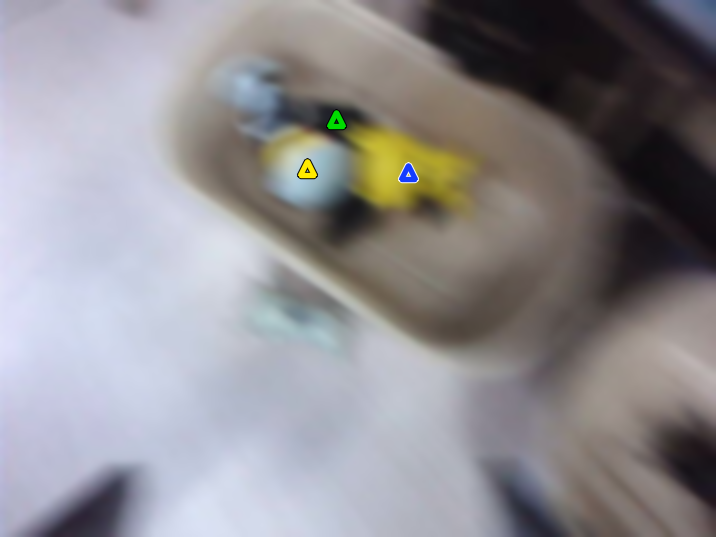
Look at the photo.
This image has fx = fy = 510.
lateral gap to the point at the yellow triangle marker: 20 mm left
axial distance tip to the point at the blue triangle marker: 153 mm
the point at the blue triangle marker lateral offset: 26 mm right
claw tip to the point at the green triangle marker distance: 173 mm
